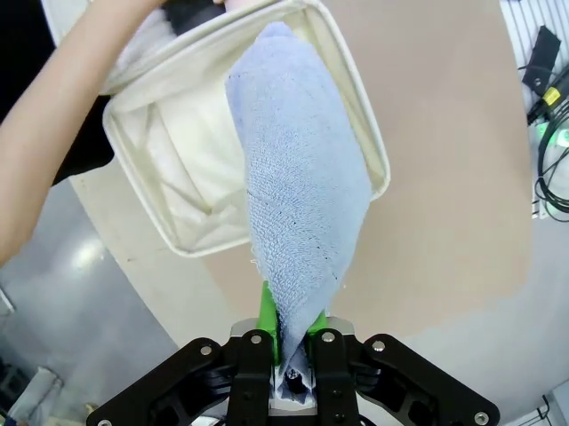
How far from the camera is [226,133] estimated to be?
1.441 ft

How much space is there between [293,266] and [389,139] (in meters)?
0.36

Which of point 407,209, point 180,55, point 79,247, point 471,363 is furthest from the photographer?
point 471,363

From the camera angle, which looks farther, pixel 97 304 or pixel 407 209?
pixel 97 304

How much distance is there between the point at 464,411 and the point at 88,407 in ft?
13.51

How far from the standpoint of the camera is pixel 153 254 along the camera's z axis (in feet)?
5.32

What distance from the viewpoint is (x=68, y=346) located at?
219.0 centimetres

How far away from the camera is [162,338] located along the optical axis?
1.96m

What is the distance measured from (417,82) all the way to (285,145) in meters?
0.34

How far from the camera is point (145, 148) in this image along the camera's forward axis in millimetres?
412

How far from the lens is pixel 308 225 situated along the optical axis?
0.469 feet

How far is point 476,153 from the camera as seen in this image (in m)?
0.43

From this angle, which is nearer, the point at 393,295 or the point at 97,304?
the point at 393,295

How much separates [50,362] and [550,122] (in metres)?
3.87

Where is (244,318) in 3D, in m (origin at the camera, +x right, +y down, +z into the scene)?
(-0.074, 0.195, 0.595)

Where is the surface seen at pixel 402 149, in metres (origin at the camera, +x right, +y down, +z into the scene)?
(0.172, -0.098, 0.438)

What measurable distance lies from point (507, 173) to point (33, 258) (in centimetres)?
255.0

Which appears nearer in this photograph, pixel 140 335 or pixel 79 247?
pixel 79 247

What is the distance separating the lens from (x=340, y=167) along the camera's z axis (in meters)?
0.16

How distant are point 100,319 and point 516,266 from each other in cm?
236.8

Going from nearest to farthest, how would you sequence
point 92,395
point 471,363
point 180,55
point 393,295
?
1. point 180,55
2. point 393,295
3. point 471,363
4. point 92,395

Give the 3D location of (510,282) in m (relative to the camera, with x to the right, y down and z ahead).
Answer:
(0.464, 0.135, 0.534)

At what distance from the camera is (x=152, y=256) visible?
1632 mm
